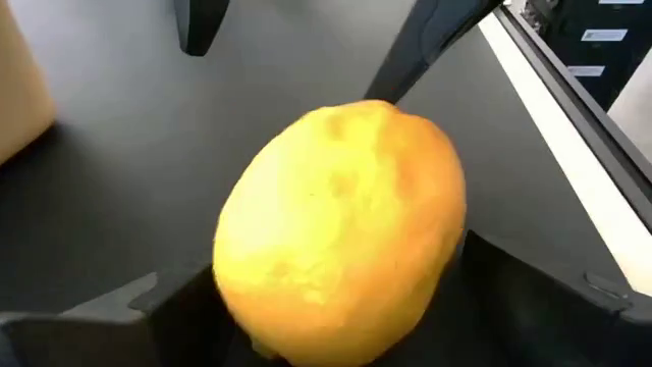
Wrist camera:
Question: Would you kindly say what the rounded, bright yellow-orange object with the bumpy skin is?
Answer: It looks like a citrus fruit, such as a lemon.

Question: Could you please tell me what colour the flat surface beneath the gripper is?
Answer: Dark grey

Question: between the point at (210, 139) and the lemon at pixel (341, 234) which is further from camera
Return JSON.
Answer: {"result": "point at (210, 139)"}

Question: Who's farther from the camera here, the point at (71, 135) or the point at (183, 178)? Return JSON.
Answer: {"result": "point at (71, 135)"}

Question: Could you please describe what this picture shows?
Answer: A rounded, yellow-orange fruit is seen up close among black gripper parts above a dark grey surface, with part of a beige object at the left and dark items with white labels at the upper right.

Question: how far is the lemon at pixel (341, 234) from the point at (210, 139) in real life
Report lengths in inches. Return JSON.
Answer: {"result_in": 4.5}

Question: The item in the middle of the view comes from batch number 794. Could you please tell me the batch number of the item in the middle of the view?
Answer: 794

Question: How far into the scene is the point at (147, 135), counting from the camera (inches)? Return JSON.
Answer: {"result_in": 6.4}

